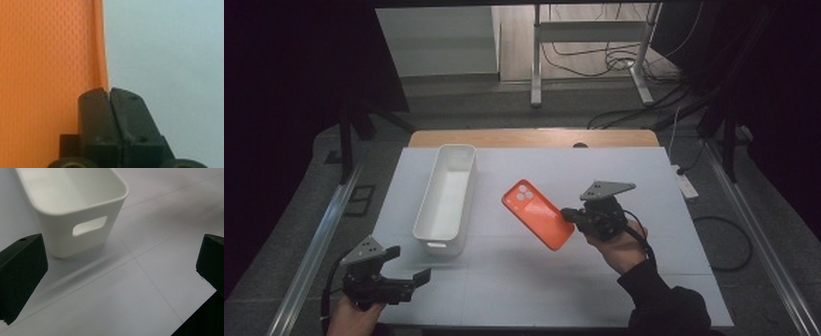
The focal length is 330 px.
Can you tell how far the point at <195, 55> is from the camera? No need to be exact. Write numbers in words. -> Thirty centimetres.
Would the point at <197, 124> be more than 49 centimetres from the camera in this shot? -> Nope.
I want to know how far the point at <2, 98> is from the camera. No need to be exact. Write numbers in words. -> Thirteen centimetres.
